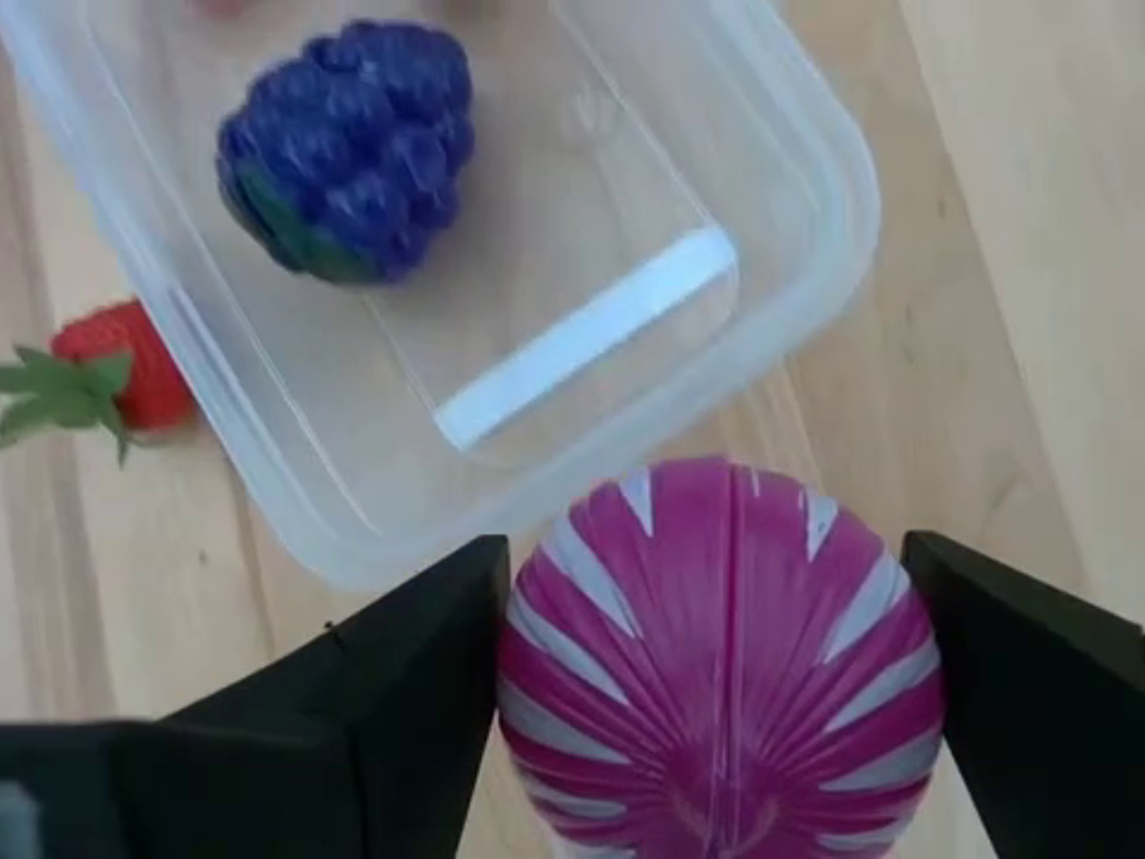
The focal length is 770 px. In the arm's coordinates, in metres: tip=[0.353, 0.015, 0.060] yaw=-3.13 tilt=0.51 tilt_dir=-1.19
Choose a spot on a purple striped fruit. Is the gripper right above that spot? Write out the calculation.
Purple striped fruit: at (723, 623)
Going straight down, the gripper lands at: (705, 564)
Error right in the image ≈ 0.005 m
Error up in the image ≈ -0.005 m
Image right, in the arm's axes = (cos(yaw), sin(yaw)) = (cos(-3.13), sin(-3.13)) = (-1.000, -0.012)
Image up, in the arm's axes = (-sin(yaw), cos(yaw)) = (0.012, -1.000)
Move = error right × image right + error up × image up = 0.005 × (-1.000, -0.012) + (-0.005) × (0.012, -1.000) = (-0.005, 0.005) m
Goal = tip + move = (0.353, 0.015) + (-0.005, 0.005) = (0.348, 0.020) m
Distance to move = √((-0.005)² + 0.005²) = 0.007 m
Lined up (within 0.02 m)? 0.007 < 0.02, so yes
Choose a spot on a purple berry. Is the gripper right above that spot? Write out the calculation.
Purple berry: at (354, 149)
Going straight down, the gripper lands at: (705, 564)
Error right in the image ≈ -0.071 m
Error up in the image ≈ 0.078 m
Image right, in the arm's axes = (cos(yaw), sin(yaw)) = (cos(-3.13), sin(-3.13)) = (-1.000, -0.012)
Image up, in the arm's axes = (-sin(yaw), cos(yaw)) = (0.012, -1.000)
Move = error right × image right + error up × image up = -0.071 × (-1.000, -0.012) + 0.078 × (0.012, -1.000) = (0.072, -0.077) m
Goal = tip + move = (0.353, 0.015) + (0.072, -0.077) = (0.425, -0.062) m
Distance to move = √(0.072² + (-0.077)²) = 0.105 m
Lined up (within 0.02 m)? 0.105 ≥ 0.02, so no
